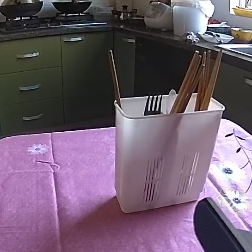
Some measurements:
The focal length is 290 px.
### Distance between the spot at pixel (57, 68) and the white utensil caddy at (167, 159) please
1.63 m.

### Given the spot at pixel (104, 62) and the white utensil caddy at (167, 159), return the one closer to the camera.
The white utensil caddy at (167, 159).

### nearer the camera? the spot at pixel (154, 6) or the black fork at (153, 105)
The black fork at (153, 105).

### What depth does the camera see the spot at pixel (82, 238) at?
0.36 m.

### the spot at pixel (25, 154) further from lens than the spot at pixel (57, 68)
No.

